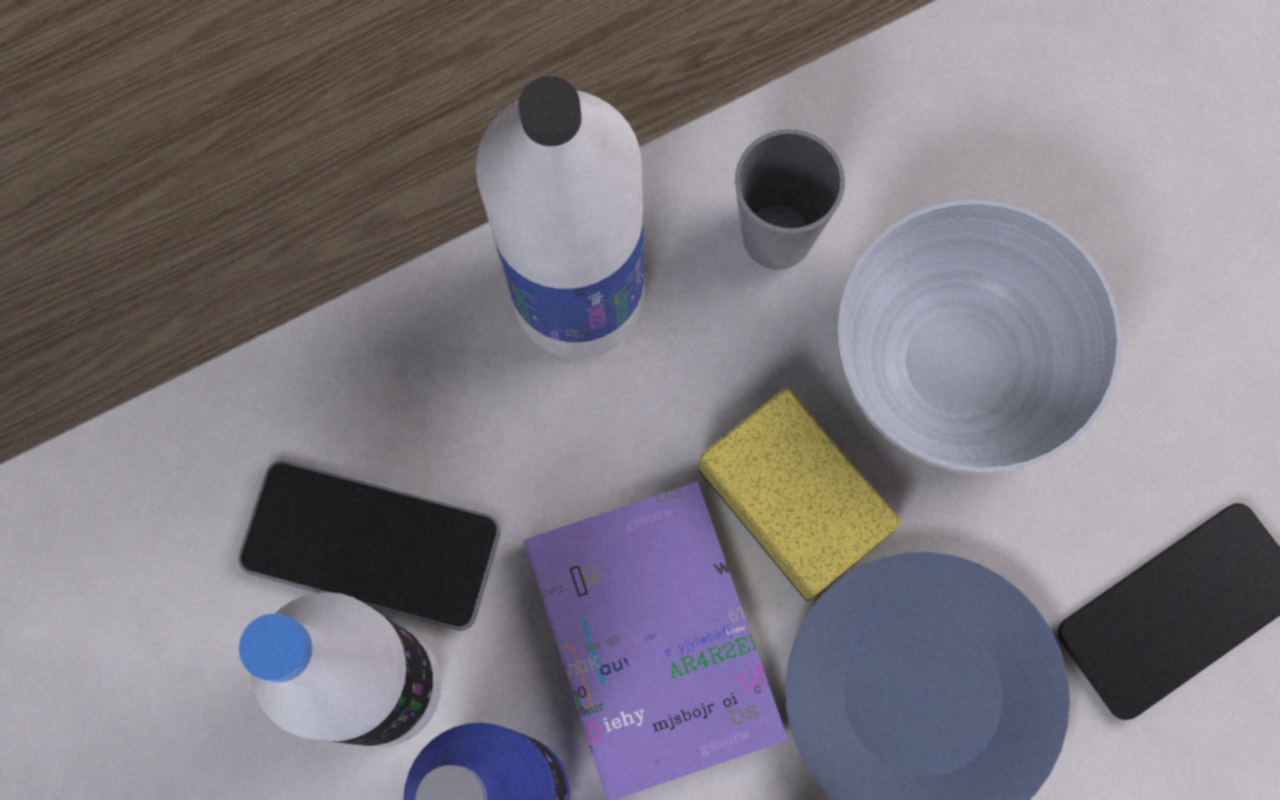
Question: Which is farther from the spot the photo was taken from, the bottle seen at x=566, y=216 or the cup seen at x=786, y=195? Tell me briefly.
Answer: The cup, I'd say.

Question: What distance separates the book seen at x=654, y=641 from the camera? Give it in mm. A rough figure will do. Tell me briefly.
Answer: Maybe 1008mm.

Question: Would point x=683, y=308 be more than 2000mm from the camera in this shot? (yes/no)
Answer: no

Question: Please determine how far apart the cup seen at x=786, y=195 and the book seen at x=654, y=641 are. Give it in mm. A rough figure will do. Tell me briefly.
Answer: ~308mm

